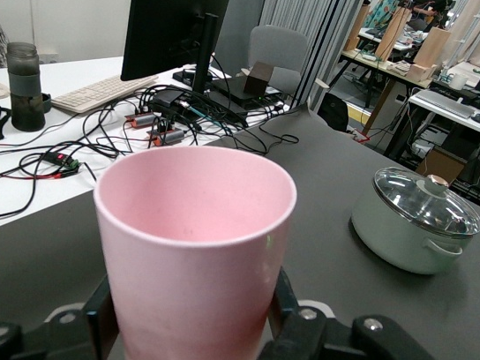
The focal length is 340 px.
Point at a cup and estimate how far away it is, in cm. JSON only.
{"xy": [193, 218], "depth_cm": 16.3}
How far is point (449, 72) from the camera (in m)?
2.331
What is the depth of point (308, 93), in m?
1.345
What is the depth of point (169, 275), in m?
0.098
